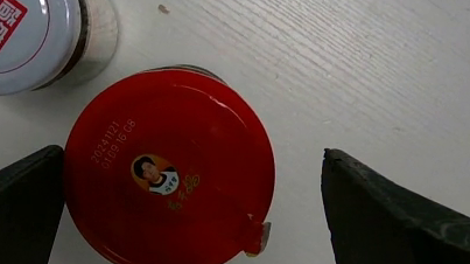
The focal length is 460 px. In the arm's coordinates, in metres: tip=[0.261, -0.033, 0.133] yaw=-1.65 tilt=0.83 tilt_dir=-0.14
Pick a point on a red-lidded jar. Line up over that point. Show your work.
Red-lidded jar: at (169, 162)
Spot straight below the gripper: (192, 157)
Gap right in the picture: about -0.007 m
Gap up in the picture: about 0.000 m
Picture right, in the arm's axes = (cos(yaw), sin(yaw)) = (cos(-1.65), sin(-1.65)) = (-0.079, -0.997)
Picture up, in the arm's axes = (-sin(yaw), cos(yaw)) = (0.997, -0.079)
Move = gap right * picture right + gap up * picture up = -0.007 * (-0.079, -0.997) + 0.000 * (0.997, -0.079) = (0.001, 0.007) m
Goal = tip + move = (0.261, -0.033) + (0.001, 0.007) = (0.262, -0.026) m
Distance to move = sqrt(0.001^2 + 0.007^2) = 0.007 m
Lined up to begin with (within 0.02 m)? 0.007 < 0.02, so yes
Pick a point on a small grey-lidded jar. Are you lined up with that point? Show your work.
Small grey-lidded jar: at (9, 25)
Spot straight below the gripper: (192, 157)
Gap right in the picture: about -0.069 m
Gap up in the picture: about 0.046 m
Picture right, in the arm's axes = (cos(yaw), sin(yaw)) = (cos(-1.65), sin(-1.65)) = (-0.079, -0.997)
Picture up, in the arm's axes = (-sin(yaw), cos(yaw)) = (0.997, -0.079)
Move = gap right * picture right + gap up * picture up = -0.069 * (-0.079, -0.997) + 0.046 * (0.997, -0.079) = (0.051, 0.065) m
Goal = tip + move = (0.261, -0.033) + (0.051, 0.065) = (0.312, 0.032) m
Distance to move = sqrt(0.051^2 + 0.065^2) = 0.083 m
Lined up (within 0.02 m)? 0.083 >= 0.02, so no
